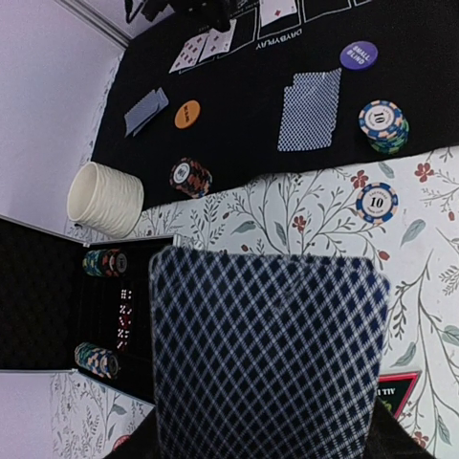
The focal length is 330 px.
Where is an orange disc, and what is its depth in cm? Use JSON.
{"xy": [188, 114], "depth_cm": 45.9}
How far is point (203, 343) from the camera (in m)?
0.06
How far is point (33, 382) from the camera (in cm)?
46.5
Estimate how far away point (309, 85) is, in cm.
35.6
